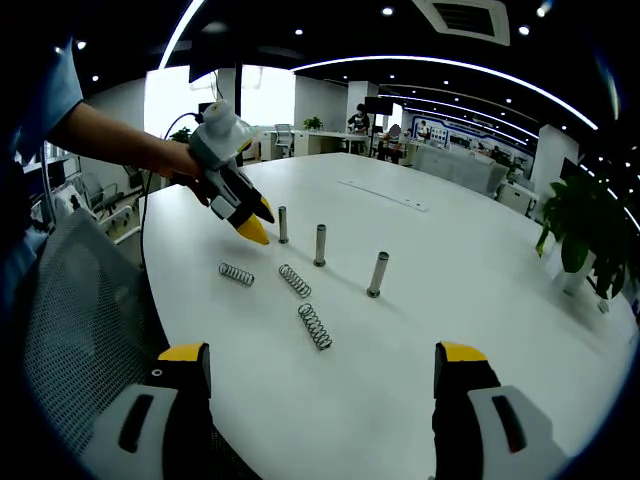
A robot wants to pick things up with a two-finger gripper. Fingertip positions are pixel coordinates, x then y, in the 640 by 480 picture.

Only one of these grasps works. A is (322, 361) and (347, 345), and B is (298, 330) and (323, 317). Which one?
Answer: B

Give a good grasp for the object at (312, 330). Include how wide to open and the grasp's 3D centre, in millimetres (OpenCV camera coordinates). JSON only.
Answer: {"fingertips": [[296, 333], [329, 322]], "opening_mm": 36, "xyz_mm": [-10, 80, 201]}

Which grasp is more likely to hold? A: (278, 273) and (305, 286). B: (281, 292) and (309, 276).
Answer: B

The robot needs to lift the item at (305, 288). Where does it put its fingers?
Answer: [[274, 267], [317, 299]]

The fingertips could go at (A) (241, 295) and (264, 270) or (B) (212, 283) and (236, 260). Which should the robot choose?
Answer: B

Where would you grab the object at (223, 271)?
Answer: [[224, 285], [243, 266]]

